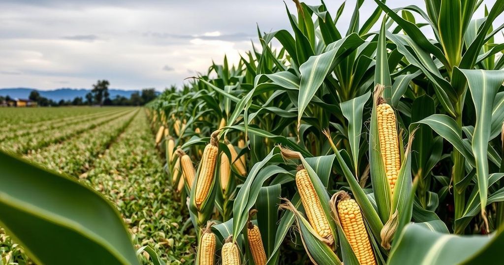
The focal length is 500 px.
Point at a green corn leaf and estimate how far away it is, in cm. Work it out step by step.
Location: (355, 123)
Edge pixels: (356, 97), (356, 174)
Span in pixels = 174 - 97 = 77 px
Real span ~ 18.0 cm
Depth = focal length * real span / span in pixels = 500 * 18.0 / 77 = 116.9 cm
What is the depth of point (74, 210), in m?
0.607
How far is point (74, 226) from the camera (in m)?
0.595
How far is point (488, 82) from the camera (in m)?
1.035
